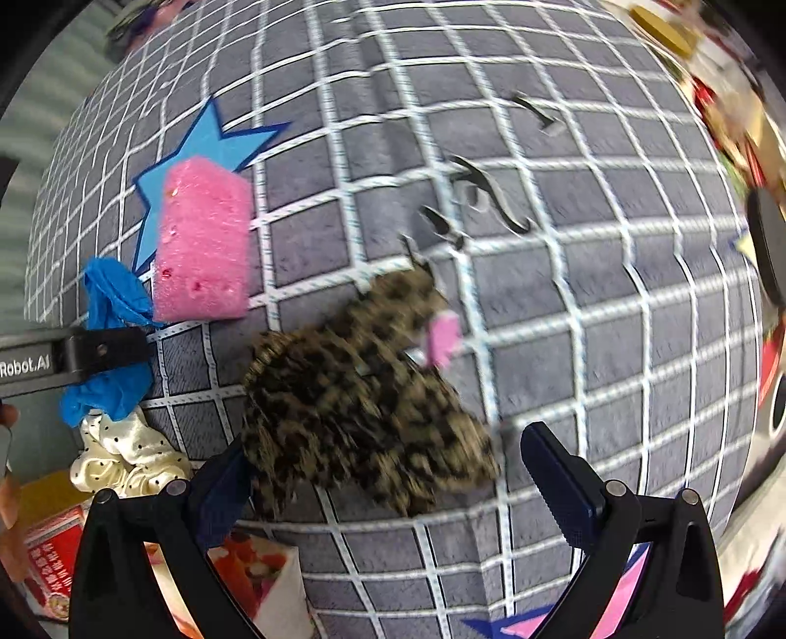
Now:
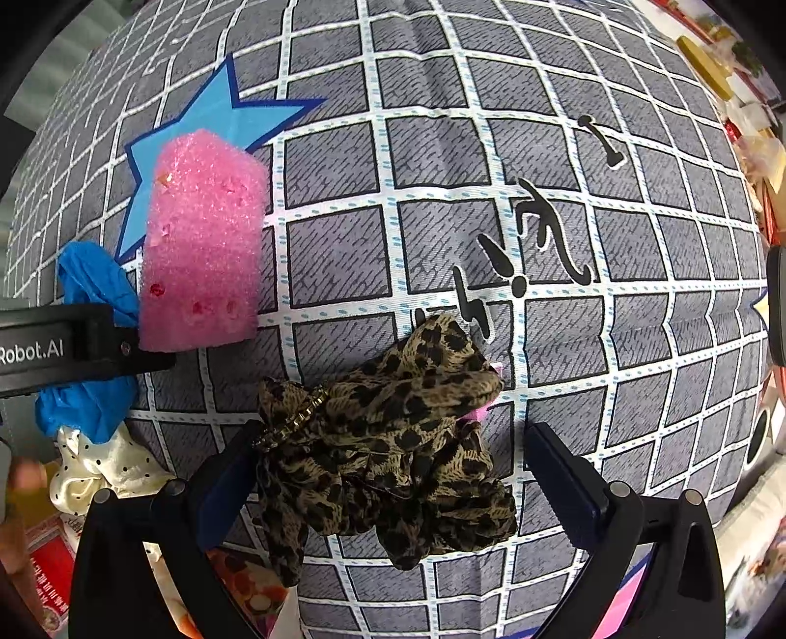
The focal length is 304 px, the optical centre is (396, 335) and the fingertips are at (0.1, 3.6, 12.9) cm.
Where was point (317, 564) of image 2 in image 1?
[314, 532]
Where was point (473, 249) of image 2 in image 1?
[418, 220]
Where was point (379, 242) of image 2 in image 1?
[340, 226]
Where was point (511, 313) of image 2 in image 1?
[457, 267]
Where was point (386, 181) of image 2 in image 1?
[343, 178]
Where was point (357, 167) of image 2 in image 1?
[320, 171]
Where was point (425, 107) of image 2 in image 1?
[370, 115]
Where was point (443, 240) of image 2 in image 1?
[392, 217]
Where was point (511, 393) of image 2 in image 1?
[472, 342]
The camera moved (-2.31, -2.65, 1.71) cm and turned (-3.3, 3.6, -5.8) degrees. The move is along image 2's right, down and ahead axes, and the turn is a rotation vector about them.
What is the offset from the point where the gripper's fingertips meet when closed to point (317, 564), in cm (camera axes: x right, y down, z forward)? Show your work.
Match in image 1: (314, 532)
Lens distortion: too large to triangulate
Estimated depth ≈ 12.7 cm
Right of the camera ≈ -4.3 cm
Down from the camera ≈ 12.5 cm
From the fingertips = (right, down, depth) − fingertips = (-4.3, 12.5, 12.7) − (0.1, 3.6, 12.9) = (-4.4, 8.9, -0.2) cm
Is that point where the fingertips would close? no
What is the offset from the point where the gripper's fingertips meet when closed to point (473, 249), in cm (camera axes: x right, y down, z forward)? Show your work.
Match in image 1: (418, 220)
Lens distortion: small
Without the rotation = (418, 220) rotated by (3.3, -3.6, 5.8) degrees = (412, 202)
Disparity in x = 412 − 473 = -61 px
Pixels from centre = 412 − 396 = 16 px
Depth = (focal length × move right − pixels from centre × move ahead) ÷ disparity = (304 × (-2.31) − 16 × 1.71) ÷ (-61) = (-702.24 − 27.36) ÷ (-61) = -729.6 ÷ (-61) = 12.0 cm
Right of the camera ≈ 3.2 cm
Down from the camera ≈ -3.6 cm
From the fingertips = (right, down, depth) − fingertips = (3.2, -3.6, 12.0) − (0.1, 3.6, 12.9) = (3.1, -7.2, -0.9) cm
Is that point where the fingertips would close? no
